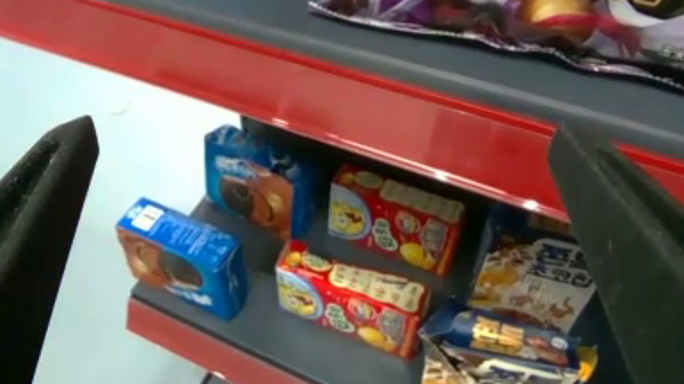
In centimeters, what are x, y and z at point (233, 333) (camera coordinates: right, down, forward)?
(-11.1, 14.5, 59.8)

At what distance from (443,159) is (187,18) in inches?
6.36

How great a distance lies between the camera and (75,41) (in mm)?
348

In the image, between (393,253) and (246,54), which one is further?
(393,253)

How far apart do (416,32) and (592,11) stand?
80 millimetres

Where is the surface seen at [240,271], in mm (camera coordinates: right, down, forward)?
(-104, 81, 595)

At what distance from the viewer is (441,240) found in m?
0.621

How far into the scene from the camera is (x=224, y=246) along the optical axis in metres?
0.571

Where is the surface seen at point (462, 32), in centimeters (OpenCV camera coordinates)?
(5.9, -7.8, 29.5)

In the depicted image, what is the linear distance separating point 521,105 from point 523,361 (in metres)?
0.256

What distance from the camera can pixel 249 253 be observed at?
654 millimetres

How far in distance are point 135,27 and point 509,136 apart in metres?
0.214

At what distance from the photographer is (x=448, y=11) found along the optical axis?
0.945ft

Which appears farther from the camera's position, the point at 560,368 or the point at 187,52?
the point at 560,368

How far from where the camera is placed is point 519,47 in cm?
29.0

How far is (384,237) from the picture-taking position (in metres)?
0.652

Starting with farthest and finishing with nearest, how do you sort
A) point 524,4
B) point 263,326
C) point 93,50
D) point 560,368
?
1. point 263,326
2. point 560,368
3. point 93,50
4. point 524,4

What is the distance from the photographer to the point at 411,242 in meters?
0.641

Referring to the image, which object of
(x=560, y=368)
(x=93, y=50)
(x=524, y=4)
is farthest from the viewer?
(x=560, y=368)

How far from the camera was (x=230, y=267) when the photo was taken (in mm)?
574

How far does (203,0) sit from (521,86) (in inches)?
7.01

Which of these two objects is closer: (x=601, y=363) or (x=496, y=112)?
(x=496, y=112)

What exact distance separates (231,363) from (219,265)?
11.3 centimetres
